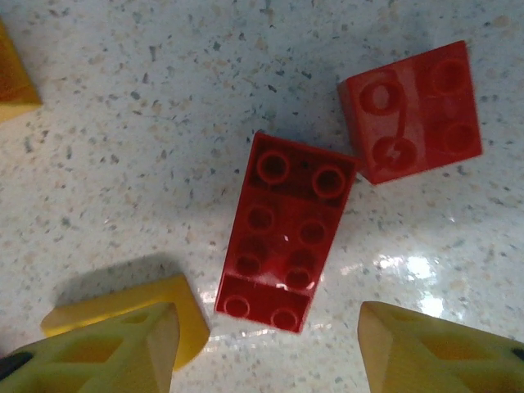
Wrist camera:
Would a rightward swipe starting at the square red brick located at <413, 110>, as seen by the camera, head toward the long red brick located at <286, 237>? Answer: No.
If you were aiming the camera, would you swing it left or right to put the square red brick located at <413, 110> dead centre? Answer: Right.
